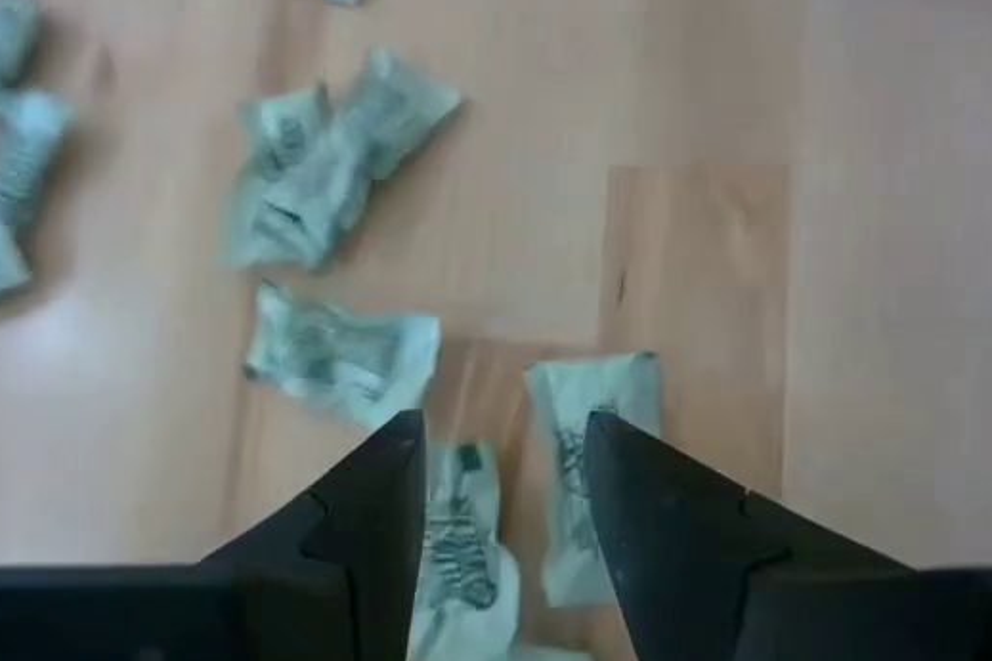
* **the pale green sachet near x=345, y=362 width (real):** 0.03 meters
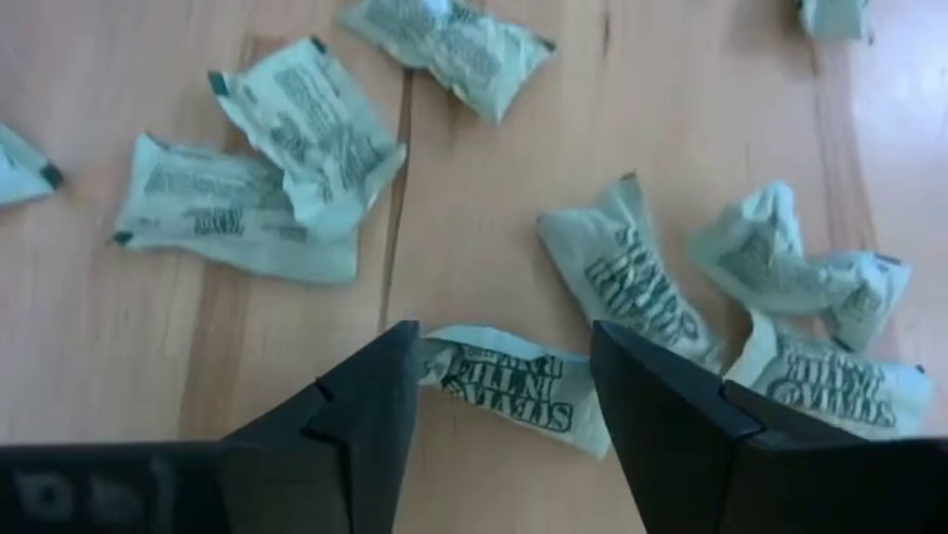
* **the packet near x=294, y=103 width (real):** 0.03 meters
